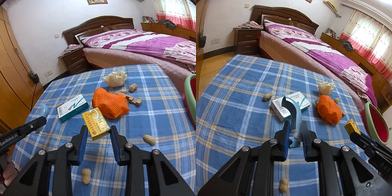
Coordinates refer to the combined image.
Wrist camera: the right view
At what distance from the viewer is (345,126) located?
15.4 centimetres

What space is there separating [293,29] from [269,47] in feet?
2.93

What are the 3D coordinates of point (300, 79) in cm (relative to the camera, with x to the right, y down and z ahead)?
(2.3, -7.0, 34.0)

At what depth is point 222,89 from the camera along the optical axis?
194mm

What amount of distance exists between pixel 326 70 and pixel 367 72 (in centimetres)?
251.6

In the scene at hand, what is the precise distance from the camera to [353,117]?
0.30 m

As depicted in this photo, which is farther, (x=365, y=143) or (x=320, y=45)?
(x=320, y=45)

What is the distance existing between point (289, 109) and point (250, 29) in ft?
5.33

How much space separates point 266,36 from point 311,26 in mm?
1805

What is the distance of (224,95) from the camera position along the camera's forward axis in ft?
0.61

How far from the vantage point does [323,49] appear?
4.347 feet

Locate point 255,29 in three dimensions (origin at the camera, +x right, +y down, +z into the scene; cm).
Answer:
(-64.5, -113.9, 114.4)

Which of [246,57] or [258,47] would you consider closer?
[246,57]

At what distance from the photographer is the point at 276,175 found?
0.385 ft

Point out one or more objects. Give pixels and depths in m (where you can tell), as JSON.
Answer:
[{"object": "blue plaid table", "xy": [237, 105], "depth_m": 0.184}, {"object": "peanut", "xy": [284, 184]}]

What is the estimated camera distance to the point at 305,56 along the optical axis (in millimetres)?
897

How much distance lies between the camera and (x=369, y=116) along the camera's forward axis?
0.28m

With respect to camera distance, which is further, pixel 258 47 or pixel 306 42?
pixel 258 47
